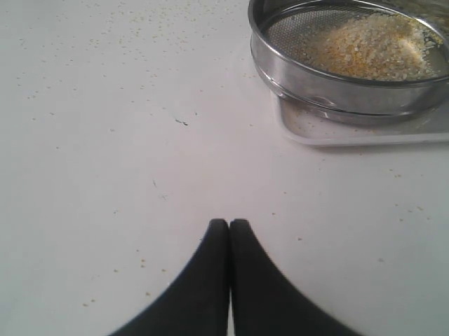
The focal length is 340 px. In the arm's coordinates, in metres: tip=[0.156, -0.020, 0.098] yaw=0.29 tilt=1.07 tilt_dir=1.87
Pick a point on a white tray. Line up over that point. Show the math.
White tray: at (304, 127)
Spot straight below the gripper: (228, 329)
Gap right in the image ≈ 0.068 m
Gap up in the image ≈ 0.164 m
Image right, in the arm's axes = (cos(yaw), sin(yaw)) = (cos(0.29), sin(0.29)) = (0.958, 0.286)
Image up, in the arm's axes = (-sin(yaw), cos(yaw)) = (-0.286, 0.958)
Move = gap right × image right + gap up × image up = 0.068 × (0.958, 0.286) + 0.164 × (-0.286, 0.958) = (0.018, 0.177) m
Goal = tip + move = (0.156, -0.020) + (0.018, 0.177) = (0.174, 0.157) m
Distance to move = √(0.018² + 0.177²) = 0.178 m
Lined up already (within 0.02 m)? 0.178 ≥ 0.02, so no
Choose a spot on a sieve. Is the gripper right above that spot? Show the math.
Sieve: at (285, 26)
Spot straight below the gripper: (228, 329)
Gap right in the image ≈ 0.064 m
Gap up in the image ≈ 0.303 m
Image right, in the arm's axes = (cos(yaw), sin(yaw)) = (cos(0.29), sin(0.29)) = (0.958, 0.286)
Image up, in the arm's axes = (-sin(yaw), cos(yaw)) = (-0.286, 0.958)
Move = gap right × image right + gap up × image up = 0.064 × (0.958, 0.286) + 0.303 × (-0.286, 0.958) = (-0.025, 0.309) m
Goal = tip + move = (0.156, -0.020) + (-0.025, 0.309) = (0.131, 0.289) m
Distance to move = √((-0.025)² + 0.309²) = 0.310 m
Lined up (within 0.02 m)? 0.310 ≥ 0.02, so no
